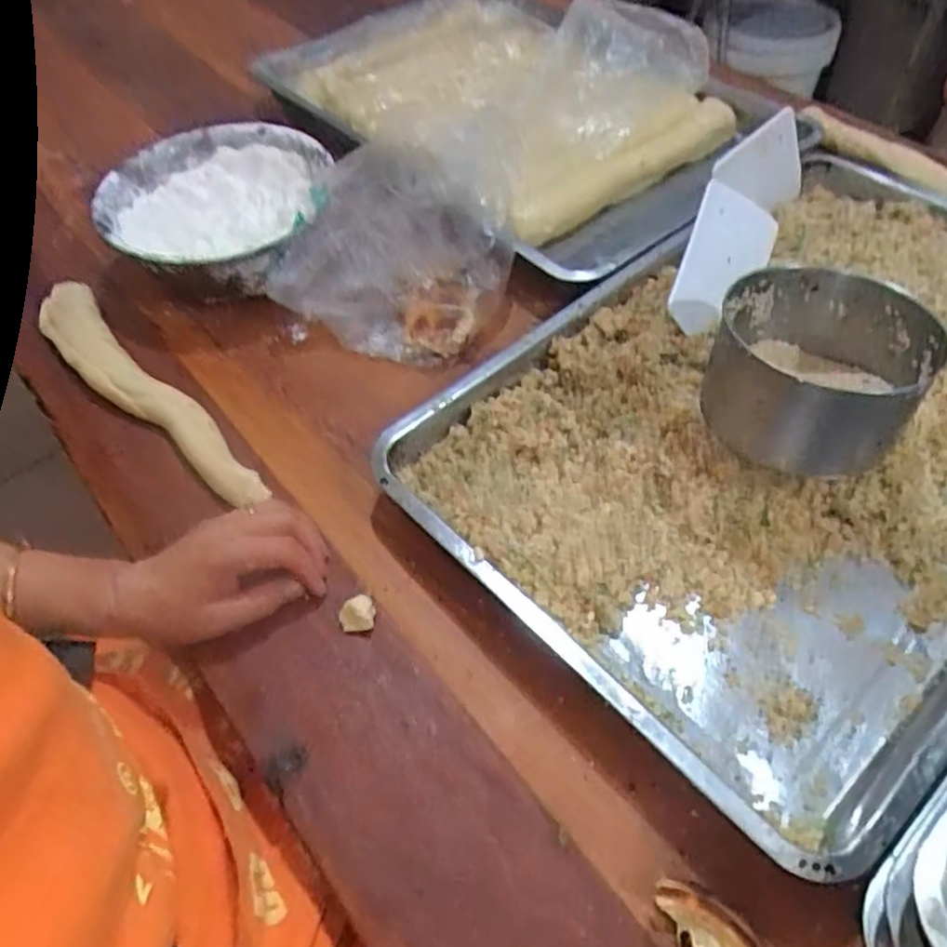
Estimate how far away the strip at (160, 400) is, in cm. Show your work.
Opposite edges: (47, 294), (249, 505)
Physical size ≈ 24.5 cm
Size in the image = sqrt((249 - 47)^2 + (505 - 294)^2) = 292 px
Focal length ≈ 720 px
Depth = focal length * physical size / size in the image = 720 * 24.5 / 292 = 60.4 cm
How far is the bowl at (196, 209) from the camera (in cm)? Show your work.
Opposite edges: (89, 206), (313, 206)
Physical size ≈ 21.2 cm
Size in the image = 313 - 89 = 224 px
Depth = focal length * physical size / size in the image = 720 * 21.2 / 224 = 68.1 cm
